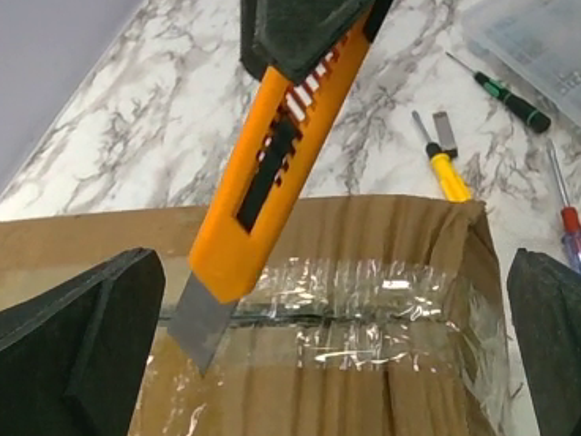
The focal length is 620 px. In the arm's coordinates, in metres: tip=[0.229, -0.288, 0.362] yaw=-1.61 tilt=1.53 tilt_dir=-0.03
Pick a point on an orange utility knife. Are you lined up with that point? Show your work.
Orange utility knife: at (291, 117)
Going straight down, the gripper lands at: (418, 434)
Gap right in the image: about -0.012 m
Gap up in the image: about 0.046 m
Image right, in the arm's axes = (cos(yaw), sin(yaw)) = (cos(-1.61), sin(-1.61)) = (-0.039, -0.999)
Image up, in the arm's axes = (-sin(yaw), cos(yaw)) = (0.999, -0.039)
Move = gap right * image right + gap up * image up = -0.012 * (-0.039, -0.999) + 0.046 * (0.999, -0.039) = (0.046, 0.010) m
Goal = tip + move = (0.229, -0.288) + (0.046, 0.010) = (0.275, -0.278) m
Distance to move = sqrt(0.046^2 + 0.010^2) = 0.047 m
Lined up (within 0.02 m)? 0.047 >= 0.02, so no
